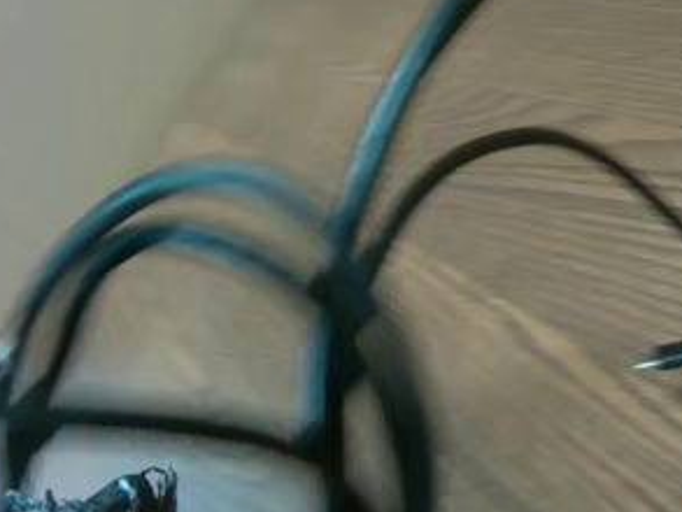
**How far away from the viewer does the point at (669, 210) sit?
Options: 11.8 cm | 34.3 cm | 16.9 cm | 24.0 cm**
34.3 cm

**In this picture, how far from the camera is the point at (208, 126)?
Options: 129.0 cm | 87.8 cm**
87.8 cm

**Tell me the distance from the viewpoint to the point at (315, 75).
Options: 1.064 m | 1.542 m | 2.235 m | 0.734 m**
0.734 m

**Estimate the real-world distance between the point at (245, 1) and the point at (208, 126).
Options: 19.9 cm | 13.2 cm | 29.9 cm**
19.9 cm

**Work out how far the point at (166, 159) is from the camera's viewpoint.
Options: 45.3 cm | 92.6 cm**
92.6 cm

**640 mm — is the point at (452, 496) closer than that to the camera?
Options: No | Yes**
Yes

